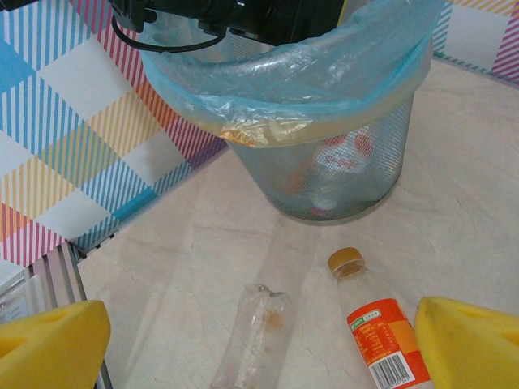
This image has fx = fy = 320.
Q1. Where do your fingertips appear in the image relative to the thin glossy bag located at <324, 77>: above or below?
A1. The fingertips appear below the thin glossy bag located at <324, 77> in the image.

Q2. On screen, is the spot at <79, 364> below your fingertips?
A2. Yes.

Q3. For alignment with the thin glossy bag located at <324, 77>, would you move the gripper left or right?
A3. Going by the photo, right.

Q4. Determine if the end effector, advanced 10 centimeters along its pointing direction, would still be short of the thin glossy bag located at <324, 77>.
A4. yes

